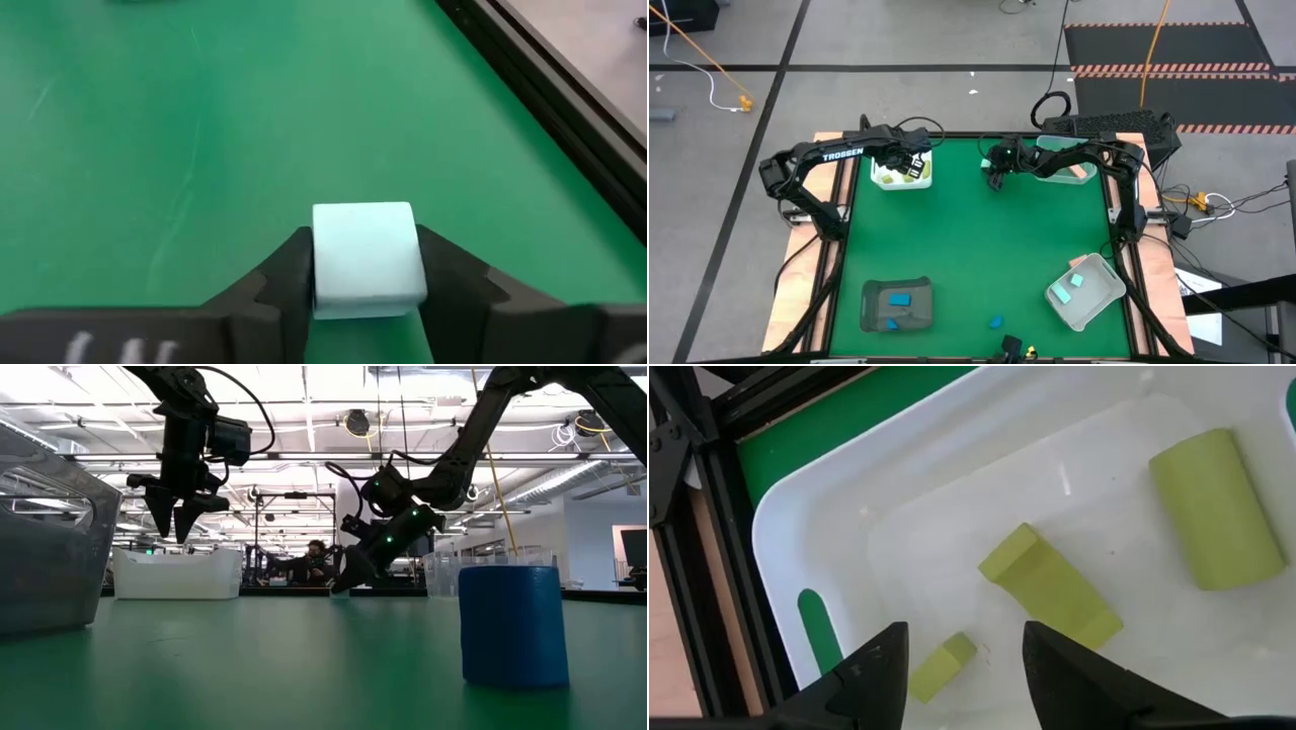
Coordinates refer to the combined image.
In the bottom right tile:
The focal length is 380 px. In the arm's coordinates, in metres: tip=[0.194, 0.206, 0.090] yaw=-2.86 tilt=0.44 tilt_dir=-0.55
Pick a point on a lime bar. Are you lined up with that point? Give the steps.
Lime bar: at (1051, 587)
Spot straight below the gripper: (1010, 607)
Gap right in the image ≈ 0.021 m
Gap up in the image ≈ 0.013 m
Image right, in the arm's axes = (cos(yaw), sin(yaw)) = (cos(-2.86), sin(-2.86)) = (-0.961, -0.278)
Image up, in the arm's axes = (-sin(yaw), cos(yaw)) = (0.278, -0.961)
Move = gap right * image right + gap up * image up = 0.021 * (-0.961, -0.278) + 0.013 * (0.278, -0.961) = (-0.017, -0.018) m
Target = tip + move = (0.194, 0.206) + (-0.017, -0.018) = (0.177, 0.188) m
Length of the move = sqrt((-0.017)^2 + (-0.018)^2) = 0.025 m
Lined up (within 0.02 m)? 0.025 >= 0.02, so no
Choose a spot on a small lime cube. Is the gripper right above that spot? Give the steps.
Small lime cube: at (942, 667)
Spot straight below the gripper: (1010, 607)
Gap right in the image ≈ -0.030 m
Gap up in the image ≈ -0.028 m
Image right, in the arm's axes = (cos(yaw), sin(yaw)) = (cos(-2.86), sin(-2.86)) = (-0.961, -0.278)
Image up, in the arm's axes = (-sin(yaw), cos(yaw)) = (0.278, -0.961)
Move = gap right * image right + gap up * image up = -0.030 * (-0.961, -0.278) + (-0.028) * (0.278, -0.961) = (0.021, 0.035) m
Target = tip + move = (0.194, 0.206) + (0.021, 0.035) = (0.215, 0.241) m
Length of the move = sqrt(0.021^2 + 0.035^2) = 0.041 m
Lined up (within 0.02 m)? 0.041 >= 0.02, so no
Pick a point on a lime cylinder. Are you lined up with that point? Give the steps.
Lime cylinder: at (1214, 511)
Spot straight below the gripper: (1010, 607)
Gap right in the image ≈ 0.082 m
Gap up in the image ≈ 0.043 m
Image right, in the arm's axes = (cos(yaw), sin(yaw)) = (cos(-2.86), sin(-2.86)) = (-0.961, -0.278)
Image up, in the arm's axes = (-sin(yaw), cos(yaw)) = (0.278, -0.961)
Move = gap right * image right + gap up * image up = 0.082 * (-0.961, -0.278) + 0.043 * (0.278, -0.961) = (-0.067, -0.064) m
Target = tip + move = (0.194, 0.206) + (-0.067, -0.064) = (0.127, 0.142) m
Length of the move = sqrt((-0.067)^2 + (-0.064)^2) = 0.093 m
Lined up (within 0.02 m)? 0.093 >= 0.02, so no
